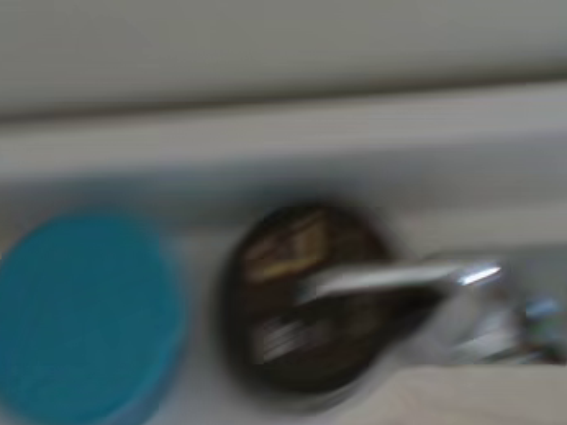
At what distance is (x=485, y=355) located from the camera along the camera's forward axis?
1.594 feet

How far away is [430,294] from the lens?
484 mm

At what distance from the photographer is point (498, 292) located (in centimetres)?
50.4

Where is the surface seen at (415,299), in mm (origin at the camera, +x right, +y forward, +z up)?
(64, 478, -42)

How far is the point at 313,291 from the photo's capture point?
0.47m

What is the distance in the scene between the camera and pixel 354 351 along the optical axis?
0.46 m

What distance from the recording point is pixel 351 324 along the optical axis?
464 millimetres

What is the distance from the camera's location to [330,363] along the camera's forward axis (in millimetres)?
455

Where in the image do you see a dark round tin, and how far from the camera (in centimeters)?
[305,301], 46.8 centimeters

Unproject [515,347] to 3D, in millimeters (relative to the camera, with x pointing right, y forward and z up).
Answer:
(116, 493, -68)

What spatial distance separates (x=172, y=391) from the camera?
0.47m
